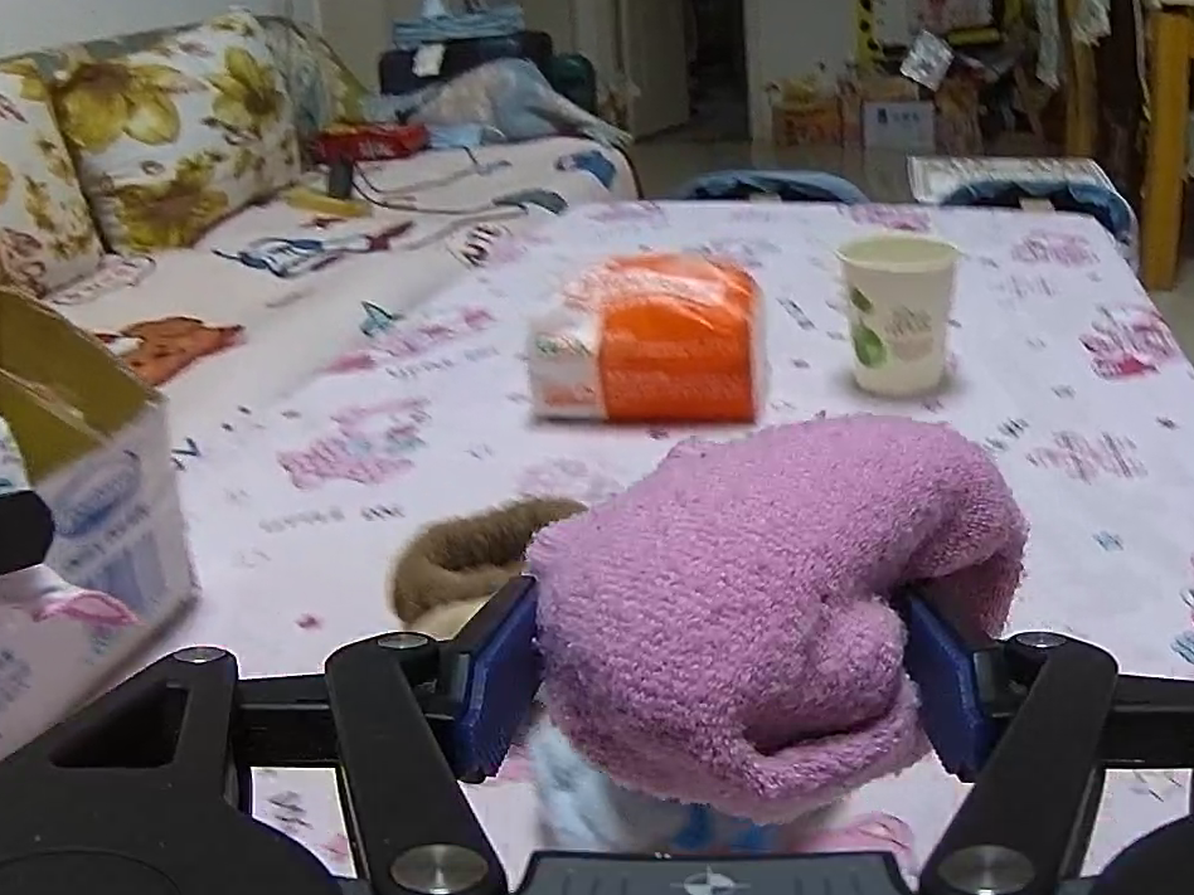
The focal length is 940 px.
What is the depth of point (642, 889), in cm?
5.6
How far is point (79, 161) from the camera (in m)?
1.073
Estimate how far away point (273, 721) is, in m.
0.078
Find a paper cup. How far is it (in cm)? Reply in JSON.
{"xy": [893, 327], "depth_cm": 38.8}
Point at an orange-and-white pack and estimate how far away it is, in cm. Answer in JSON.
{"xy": [648, 339], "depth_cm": 37.1}
